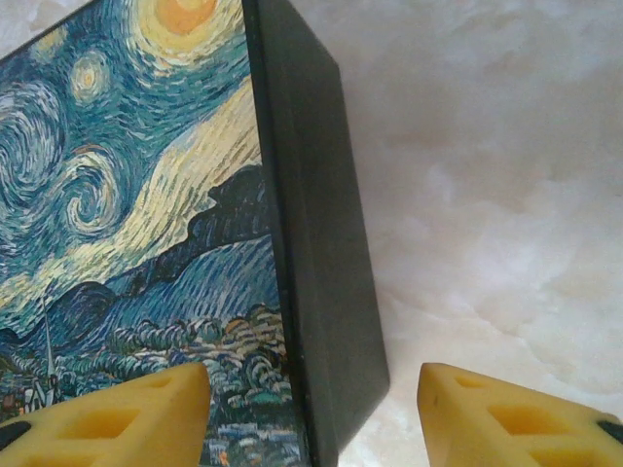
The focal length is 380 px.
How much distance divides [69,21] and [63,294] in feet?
0.34

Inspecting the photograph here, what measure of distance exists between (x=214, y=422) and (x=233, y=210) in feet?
0.20

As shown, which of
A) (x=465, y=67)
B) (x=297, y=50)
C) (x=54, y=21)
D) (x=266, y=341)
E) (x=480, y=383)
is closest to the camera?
(x=480, y=383)

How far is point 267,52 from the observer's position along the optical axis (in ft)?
0.37

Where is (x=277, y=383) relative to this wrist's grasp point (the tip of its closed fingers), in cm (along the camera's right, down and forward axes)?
(-0.9, 0.3, 0.7)

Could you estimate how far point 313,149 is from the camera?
132 mm

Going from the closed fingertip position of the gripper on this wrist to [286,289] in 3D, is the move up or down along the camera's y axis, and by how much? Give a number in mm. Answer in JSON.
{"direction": "up", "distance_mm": 22}

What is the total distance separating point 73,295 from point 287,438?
0.306ft

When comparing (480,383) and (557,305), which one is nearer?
(480,383)

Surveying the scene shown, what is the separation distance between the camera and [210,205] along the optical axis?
0.11m

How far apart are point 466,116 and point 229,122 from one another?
0.354 feet

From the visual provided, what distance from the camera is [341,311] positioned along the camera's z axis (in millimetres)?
132

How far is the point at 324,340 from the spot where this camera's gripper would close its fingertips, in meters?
0.02

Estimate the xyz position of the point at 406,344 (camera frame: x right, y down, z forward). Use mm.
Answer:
(42, 48, 171)

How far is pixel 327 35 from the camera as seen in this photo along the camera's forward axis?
0.643ft

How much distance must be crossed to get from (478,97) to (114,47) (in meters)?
0.14

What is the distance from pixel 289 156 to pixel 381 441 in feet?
0.45

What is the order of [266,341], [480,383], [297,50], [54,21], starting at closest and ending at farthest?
1. [480,383]
2. [266,341]
3. [297,50]
4. [54,21]

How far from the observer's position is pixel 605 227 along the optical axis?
0.14 metres

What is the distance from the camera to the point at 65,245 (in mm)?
139

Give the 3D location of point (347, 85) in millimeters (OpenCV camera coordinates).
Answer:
(18, -76, 190)

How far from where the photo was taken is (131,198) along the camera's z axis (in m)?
0.13

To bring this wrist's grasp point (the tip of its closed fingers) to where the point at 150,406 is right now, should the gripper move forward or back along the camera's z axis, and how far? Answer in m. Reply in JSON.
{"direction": "back", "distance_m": 0.024}

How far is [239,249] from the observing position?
0.352 feet

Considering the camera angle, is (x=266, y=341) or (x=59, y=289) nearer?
(x=266, y=341)

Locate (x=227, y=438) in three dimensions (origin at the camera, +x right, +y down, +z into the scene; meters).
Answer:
(-0.023, 0.056, 0.105)

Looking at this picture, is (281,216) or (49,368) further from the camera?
(49,368)
